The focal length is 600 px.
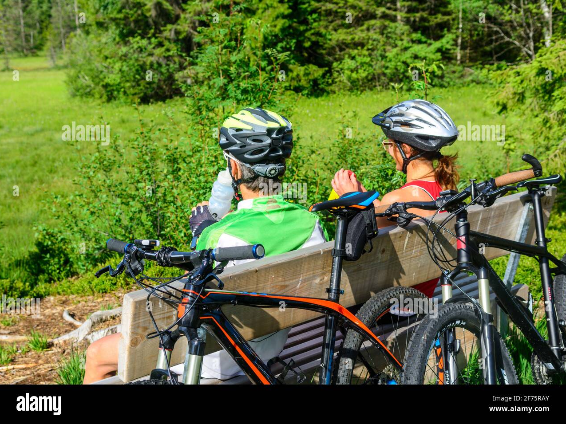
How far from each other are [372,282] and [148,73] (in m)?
5.63

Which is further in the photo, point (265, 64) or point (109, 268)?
point (265, 64)

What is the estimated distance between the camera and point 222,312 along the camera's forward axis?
264cm

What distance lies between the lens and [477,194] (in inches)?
118

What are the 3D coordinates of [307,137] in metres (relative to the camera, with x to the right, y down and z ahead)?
(0.52, -1.59, 12.72)

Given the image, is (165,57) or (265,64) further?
(165,57)

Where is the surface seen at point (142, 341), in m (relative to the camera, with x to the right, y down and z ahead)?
(-0.59, 0.54, 2.49)

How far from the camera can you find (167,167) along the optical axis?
21.6ft

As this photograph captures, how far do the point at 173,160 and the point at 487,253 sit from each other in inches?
148

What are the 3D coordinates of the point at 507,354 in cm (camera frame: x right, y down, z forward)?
(115, 73, 305)

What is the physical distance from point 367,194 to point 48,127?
1843 centimetres

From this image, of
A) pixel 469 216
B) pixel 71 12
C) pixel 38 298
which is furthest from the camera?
pixel 71 12

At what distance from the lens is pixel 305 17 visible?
26750 mm

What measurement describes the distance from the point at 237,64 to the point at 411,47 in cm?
2263

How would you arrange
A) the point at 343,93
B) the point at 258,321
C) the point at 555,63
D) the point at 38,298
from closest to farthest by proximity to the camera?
the point at 258,321, the point at 38,298, the point at 555,63, the point at 343,93

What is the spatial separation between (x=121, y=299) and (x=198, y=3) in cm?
355

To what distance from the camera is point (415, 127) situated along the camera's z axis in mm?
3883

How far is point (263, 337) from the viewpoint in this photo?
3006mm

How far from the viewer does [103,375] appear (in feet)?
10.1

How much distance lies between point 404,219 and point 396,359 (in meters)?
0.77

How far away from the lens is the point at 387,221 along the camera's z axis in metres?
3.64

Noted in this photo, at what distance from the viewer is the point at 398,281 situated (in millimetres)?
3549

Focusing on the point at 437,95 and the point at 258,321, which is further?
the point at 437,95
